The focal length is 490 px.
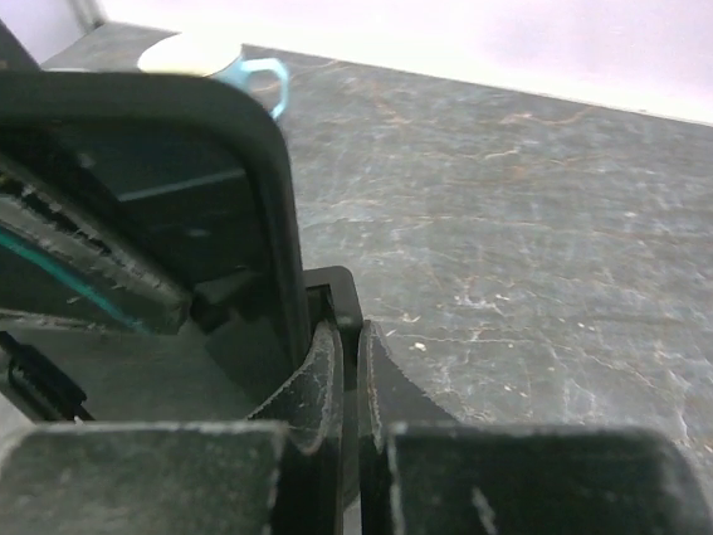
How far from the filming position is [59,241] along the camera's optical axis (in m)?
0.081

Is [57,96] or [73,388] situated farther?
[73,388]

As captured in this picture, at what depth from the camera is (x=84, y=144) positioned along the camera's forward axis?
7.2 centimetres

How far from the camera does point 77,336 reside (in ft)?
0.420

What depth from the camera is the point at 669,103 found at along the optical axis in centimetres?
51.5

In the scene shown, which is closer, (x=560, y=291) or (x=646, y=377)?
(x=646, y=377)

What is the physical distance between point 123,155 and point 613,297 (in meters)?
0.369

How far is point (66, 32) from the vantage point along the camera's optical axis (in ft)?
2.420

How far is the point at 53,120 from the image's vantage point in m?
0.069

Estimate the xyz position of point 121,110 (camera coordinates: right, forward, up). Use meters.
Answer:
(-0.033, 0.069, 0.022)

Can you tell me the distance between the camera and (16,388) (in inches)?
5.30

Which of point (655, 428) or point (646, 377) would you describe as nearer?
point (655, 428)

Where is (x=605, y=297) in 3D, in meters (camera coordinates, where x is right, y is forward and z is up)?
(0.186, 0.363, -0.022)

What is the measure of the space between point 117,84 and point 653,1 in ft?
1.826

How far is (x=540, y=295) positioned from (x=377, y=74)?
0.347 metres

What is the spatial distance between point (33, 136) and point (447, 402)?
11.39 inches

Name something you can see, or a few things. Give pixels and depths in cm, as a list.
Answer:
- small lip (335, 287): 14.3 cm

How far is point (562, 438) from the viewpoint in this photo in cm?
3.4
